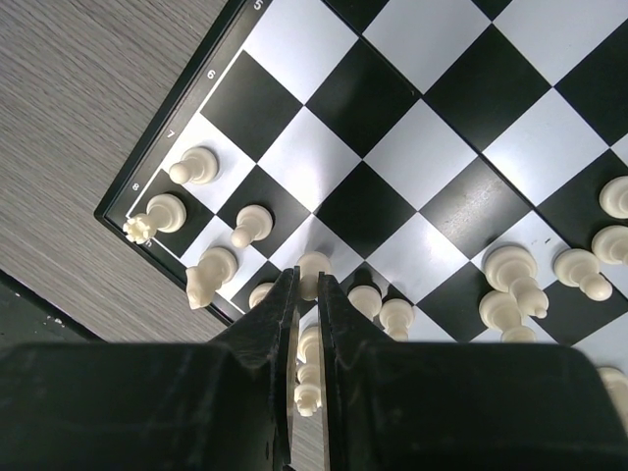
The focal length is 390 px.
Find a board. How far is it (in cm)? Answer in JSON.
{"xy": [410, 137], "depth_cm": 14.8}
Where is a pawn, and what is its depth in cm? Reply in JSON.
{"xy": [576, 267], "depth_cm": 14.8}
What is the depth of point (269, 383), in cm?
6.1
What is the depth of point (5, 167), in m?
0.202
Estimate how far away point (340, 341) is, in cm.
7.9
